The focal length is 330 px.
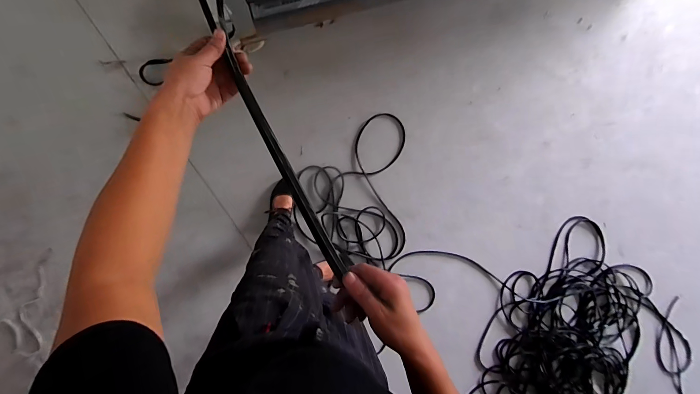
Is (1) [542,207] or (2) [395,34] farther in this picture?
(1) [542,207]

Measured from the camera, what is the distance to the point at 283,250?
839 mm

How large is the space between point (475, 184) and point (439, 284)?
49.6 cm

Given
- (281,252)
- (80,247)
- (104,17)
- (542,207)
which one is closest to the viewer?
(80,247)

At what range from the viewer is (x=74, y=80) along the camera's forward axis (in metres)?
1.268

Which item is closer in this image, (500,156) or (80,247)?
(80,247)

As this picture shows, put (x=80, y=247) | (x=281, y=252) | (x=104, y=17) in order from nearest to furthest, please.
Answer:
(x=80, y=247), (x=281, y=252), (x=104, y=17)

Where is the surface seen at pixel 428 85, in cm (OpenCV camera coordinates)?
(34.2, -48.3, 144.4)

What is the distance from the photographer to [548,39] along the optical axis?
151.6 cm

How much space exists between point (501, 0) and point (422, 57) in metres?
0.412

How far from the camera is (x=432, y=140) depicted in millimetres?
1504

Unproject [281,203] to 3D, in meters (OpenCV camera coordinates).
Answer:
(-0.276, 0.026, 1.332)

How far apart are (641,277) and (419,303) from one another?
1.093 meters

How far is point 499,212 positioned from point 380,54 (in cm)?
86.8

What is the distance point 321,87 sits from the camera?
1.334m

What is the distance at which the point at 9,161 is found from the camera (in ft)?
4.157

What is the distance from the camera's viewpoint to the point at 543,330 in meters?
1.519

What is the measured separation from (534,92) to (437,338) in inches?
48.39

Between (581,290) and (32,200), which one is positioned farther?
(581,290)

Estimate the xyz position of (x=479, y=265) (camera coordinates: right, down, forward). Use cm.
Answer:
(59.4, 31.3, 152.6)

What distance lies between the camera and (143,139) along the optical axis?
0.389 meters

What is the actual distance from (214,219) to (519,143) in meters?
1.408

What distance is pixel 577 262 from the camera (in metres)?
1.565
